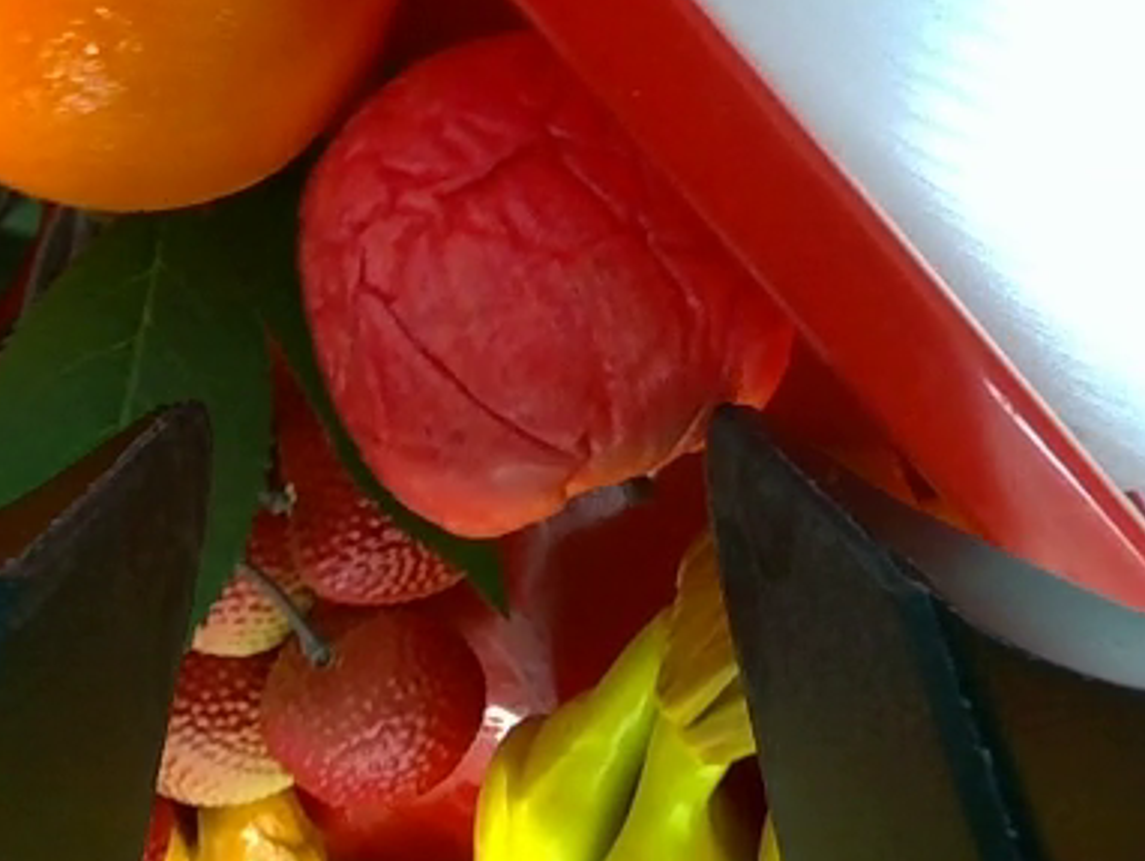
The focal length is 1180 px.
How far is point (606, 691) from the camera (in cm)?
18.4
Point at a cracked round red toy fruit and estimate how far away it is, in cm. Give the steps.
Position in the image: (532, 322)
Edge pixels: (345, 124), (648, 473)
Apparent span = √((648 - 345)² + (473 - 124)²) = 462 px
True span ≈ 5.8 cm
Distance = focal length · true span / apparent span = 1180 · 5.8 / 462 = 14.8 cm
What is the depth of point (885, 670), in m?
0.088
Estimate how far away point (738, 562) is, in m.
0.134
